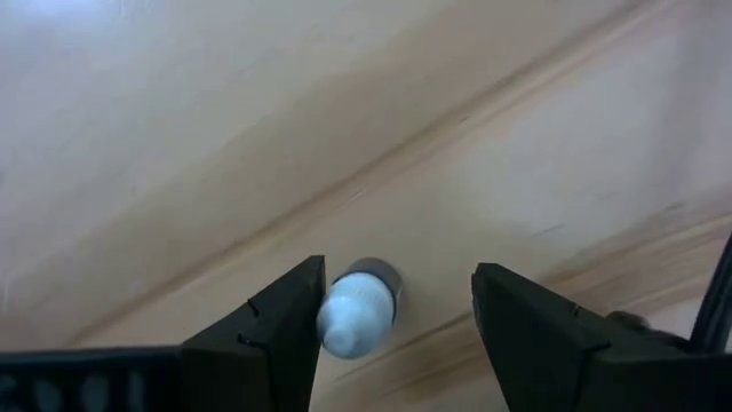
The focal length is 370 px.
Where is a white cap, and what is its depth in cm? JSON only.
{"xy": [357, 313], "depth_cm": 8.2}
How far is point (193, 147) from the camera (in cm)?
13.0
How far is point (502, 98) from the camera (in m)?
0.115
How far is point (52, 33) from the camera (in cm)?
13.6
